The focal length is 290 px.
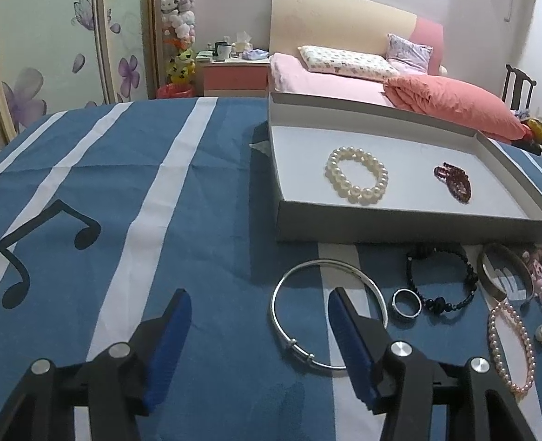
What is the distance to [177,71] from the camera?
177.9 cm

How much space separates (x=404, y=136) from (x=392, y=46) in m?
2.08

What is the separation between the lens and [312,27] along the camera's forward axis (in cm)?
176.1

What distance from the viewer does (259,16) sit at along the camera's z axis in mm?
1742

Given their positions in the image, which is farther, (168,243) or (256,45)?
(256,45)

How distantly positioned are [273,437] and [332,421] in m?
0.03

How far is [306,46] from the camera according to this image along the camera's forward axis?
1797 mm

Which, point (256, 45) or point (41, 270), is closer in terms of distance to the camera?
point (41, 270)

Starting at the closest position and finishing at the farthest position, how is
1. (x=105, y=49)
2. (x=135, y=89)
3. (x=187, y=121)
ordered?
(x=187, y=121) → (x=105, y=49) → (x=135, y=89)

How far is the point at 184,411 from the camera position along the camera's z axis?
107 millimetres

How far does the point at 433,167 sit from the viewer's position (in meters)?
0.29

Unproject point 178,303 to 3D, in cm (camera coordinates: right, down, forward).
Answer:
(-3.5, 3.2, 10.2)

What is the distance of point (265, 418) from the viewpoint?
11.0 cm

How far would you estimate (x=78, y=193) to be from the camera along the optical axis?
8.32 inches

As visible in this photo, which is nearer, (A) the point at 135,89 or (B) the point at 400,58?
(A) the point at 135,89

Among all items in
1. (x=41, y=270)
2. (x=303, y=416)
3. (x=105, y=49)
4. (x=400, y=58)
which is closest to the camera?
(x=303, y=416)

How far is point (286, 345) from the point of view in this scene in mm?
139

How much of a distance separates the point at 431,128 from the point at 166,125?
0.35 meters

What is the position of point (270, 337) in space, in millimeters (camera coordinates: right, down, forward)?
(0, 61, 142)

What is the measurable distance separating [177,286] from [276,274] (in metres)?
0.06

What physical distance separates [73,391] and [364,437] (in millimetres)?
125

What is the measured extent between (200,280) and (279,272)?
0.05 m

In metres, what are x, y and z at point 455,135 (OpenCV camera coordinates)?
(0.272, -0.125, 0.343)
